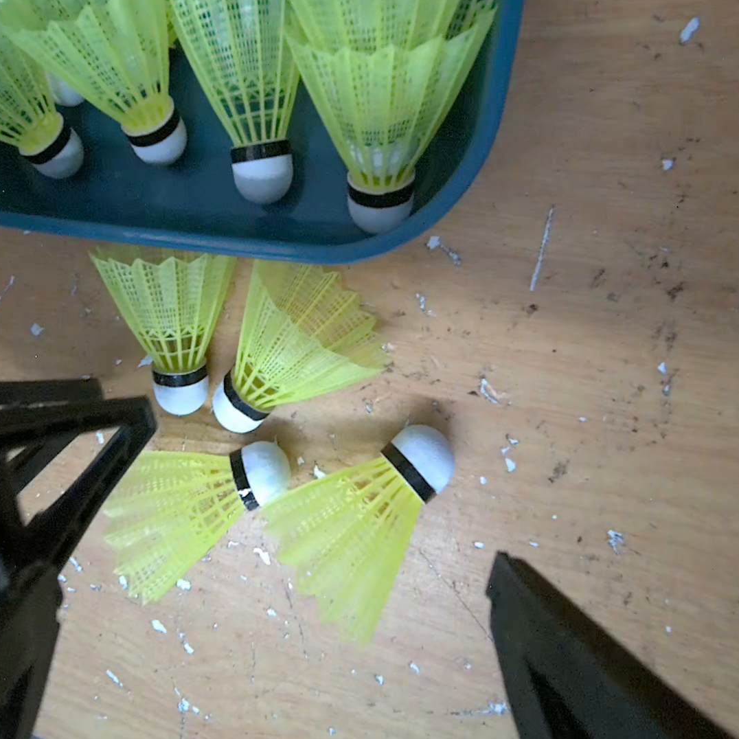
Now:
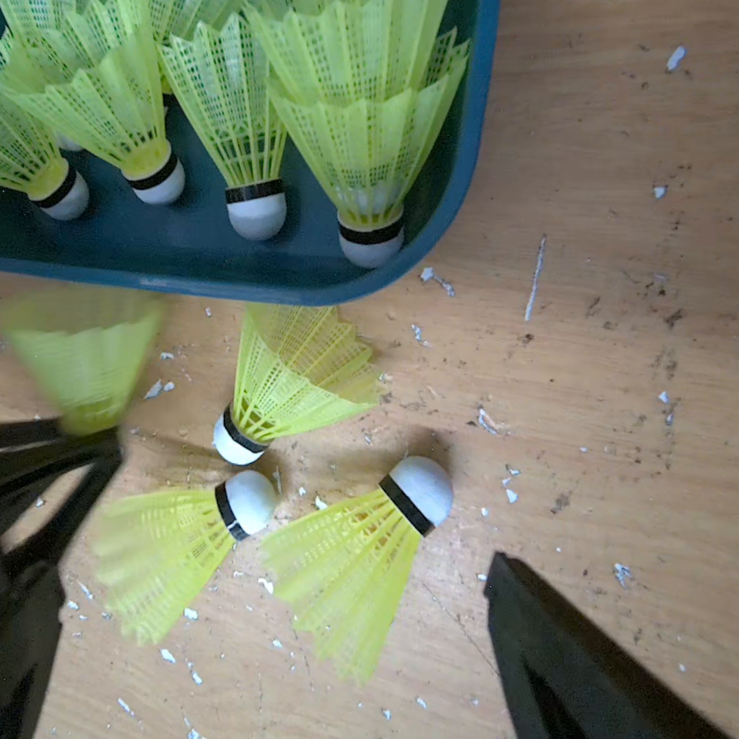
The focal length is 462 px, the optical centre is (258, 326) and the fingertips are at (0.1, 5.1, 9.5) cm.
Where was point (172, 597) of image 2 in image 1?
[177, 565]
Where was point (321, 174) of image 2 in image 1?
[336, 130]
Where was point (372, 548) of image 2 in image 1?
[372, 516]
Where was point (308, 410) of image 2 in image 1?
[314, 374]
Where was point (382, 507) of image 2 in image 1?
[382, 476]
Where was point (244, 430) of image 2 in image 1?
[246, 397]
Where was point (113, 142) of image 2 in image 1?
[116, 91]
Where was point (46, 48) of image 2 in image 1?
out of view
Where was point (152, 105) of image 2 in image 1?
[157, 57]
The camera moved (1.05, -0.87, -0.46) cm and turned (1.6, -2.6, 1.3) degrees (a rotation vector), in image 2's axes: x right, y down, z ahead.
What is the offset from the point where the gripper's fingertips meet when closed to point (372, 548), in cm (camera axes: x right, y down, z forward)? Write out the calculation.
In image 1: (372, 516)
Lens distortion: small
Without the rotation = (372, 516) rotated by (-1.6, 2.6, -1.3) degrees = (401, 531)
Shift in x = 401 - 372 = 29 px
Pixels from centre = 401 - 258 = 143 px
Depth = (focal length * move right - pixels from centre * move ahead) / shift = (462 * 1.05 - 143 * (-0.46)) / 29 = (485.1 - (-65.78)) / 29 = 550.88 / 29 = 19.0 cm
Right of the camera: about 4.7 cm
Down from the camera: about 8.5 cm
Offset = (right, down, depth) - fingertips = (4.7, 8.5, 19.0) - (0.1, 5.1, 9.5) = (4.6, 3.4, 9.5) cm
Between the fingers? no
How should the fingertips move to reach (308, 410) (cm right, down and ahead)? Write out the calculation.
In image 1: (314, 374)
Lens distortion: small
Without the rotation = (314, 374) rotated by (-1.6, 2.6, -1.3) degrees = (337, 386)
Shift in x = 337 - 308 = 29 px
Pixels from centre = 337 - 258 = 79 px
Depth = (focal length * move right - pixels from centre * move ahead) / shift = (462 * 1.05 - 79 * (-0.46)) / 29 = (485.1 - (-36.34)) / 29 = 521.44 / 29 = 18.0 cm
Right of the camera: about 1.9 cm
Down from the camera: about 3.1 cm
Offset = (right, down, depth) - fingertips = (1.9, 3.1, 18.0) - (0.1, 5.1, 9.5) = (1.8, -2.0, 8.5) cm
Between the fingers? no
